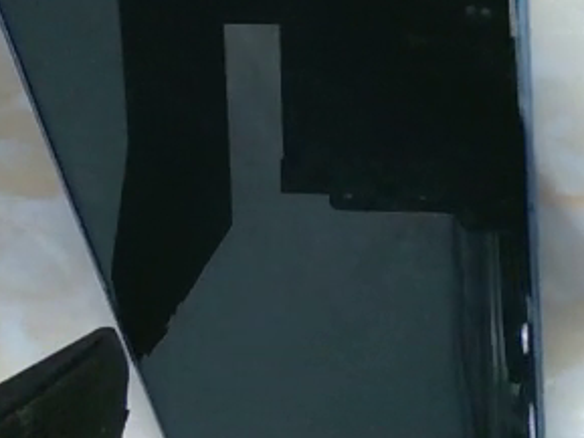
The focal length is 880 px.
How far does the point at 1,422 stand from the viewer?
0.103 meters

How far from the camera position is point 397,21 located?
0.405 ft

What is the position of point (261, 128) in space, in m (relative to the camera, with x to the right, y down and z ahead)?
(-0.004, -0.014, 0.135)

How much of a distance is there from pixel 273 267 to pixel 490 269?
3.6 centimetres

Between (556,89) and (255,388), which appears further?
(255,388)

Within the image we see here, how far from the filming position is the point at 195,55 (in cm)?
13.1

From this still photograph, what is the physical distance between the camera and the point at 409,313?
0.492ft

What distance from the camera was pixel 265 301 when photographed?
0.503ft

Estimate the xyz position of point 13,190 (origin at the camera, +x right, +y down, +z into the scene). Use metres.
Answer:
(-0.045, -0.005, 0.151)

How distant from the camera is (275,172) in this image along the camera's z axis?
13.9 centimetres

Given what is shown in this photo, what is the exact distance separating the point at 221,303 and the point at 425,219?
4.0 cm

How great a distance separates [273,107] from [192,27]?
17 mm

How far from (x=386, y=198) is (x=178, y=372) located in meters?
0.055

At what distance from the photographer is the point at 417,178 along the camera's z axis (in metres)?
0.136

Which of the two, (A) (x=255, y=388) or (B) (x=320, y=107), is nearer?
(B) (x=320, y=107)

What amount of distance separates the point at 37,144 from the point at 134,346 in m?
0.042

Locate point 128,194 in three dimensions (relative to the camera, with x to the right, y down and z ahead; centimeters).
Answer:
(-2.6, -0.4, 14.7)

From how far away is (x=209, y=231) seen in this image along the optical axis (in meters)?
0.147

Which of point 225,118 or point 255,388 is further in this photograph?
point 255,388

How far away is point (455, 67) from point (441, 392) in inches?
2.49

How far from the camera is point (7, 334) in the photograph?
0.168 m
